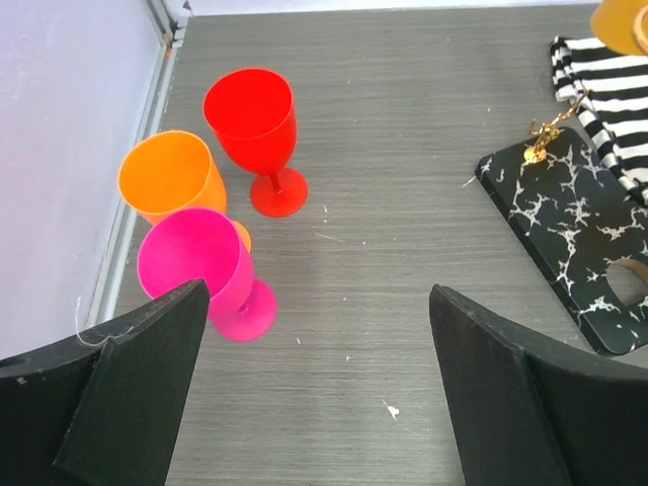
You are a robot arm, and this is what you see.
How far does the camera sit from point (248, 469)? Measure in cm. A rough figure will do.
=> 39
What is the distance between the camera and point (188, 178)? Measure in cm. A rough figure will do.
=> 40
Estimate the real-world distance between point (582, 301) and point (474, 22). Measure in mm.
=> 457
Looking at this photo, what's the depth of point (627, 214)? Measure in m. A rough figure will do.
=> 0.45
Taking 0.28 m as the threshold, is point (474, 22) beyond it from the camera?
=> Yes
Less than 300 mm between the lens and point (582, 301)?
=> No
